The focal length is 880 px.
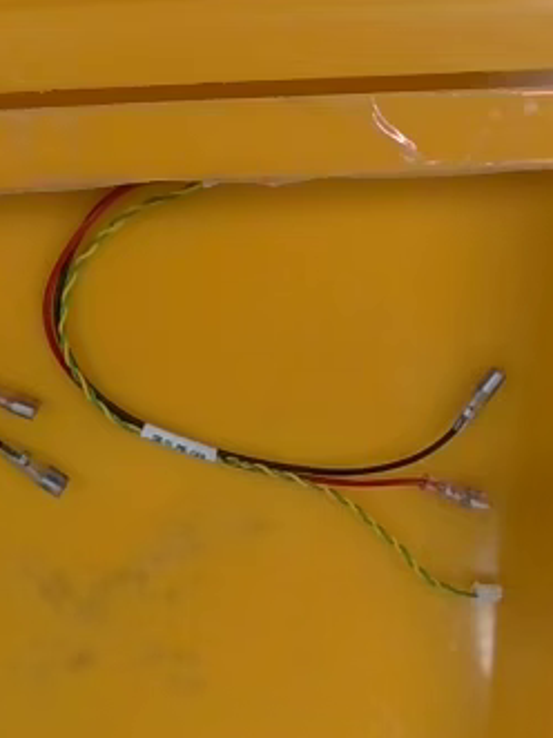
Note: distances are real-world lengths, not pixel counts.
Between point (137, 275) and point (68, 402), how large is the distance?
43mm

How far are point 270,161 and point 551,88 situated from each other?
5.6 cm

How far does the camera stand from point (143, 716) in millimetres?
291

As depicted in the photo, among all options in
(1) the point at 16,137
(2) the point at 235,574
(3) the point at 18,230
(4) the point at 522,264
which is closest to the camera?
(1) the point at 16,137

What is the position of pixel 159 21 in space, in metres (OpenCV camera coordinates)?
(-0.022, -0.066, 0.166)

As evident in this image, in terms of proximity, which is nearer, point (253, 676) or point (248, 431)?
point (248, 431)

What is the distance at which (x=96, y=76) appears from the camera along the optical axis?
0.17 meters

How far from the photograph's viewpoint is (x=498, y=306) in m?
0.26

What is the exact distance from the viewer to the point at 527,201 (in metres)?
0.25

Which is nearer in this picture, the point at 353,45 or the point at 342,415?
the point at 353,45

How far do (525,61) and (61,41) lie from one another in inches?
3.49

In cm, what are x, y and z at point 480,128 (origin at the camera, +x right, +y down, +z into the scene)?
(3.9, -4.7, 17.9)

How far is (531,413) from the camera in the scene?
272 millimetres

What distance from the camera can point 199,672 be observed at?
288mm

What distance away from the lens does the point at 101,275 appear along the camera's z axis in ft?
0.79

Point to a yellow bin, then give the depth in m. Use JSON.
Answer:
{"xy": [186, 112], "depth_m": 0.171}

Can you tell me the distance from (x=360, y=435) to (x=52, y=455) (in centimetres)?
9.2

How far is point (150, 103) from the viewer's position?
169mm
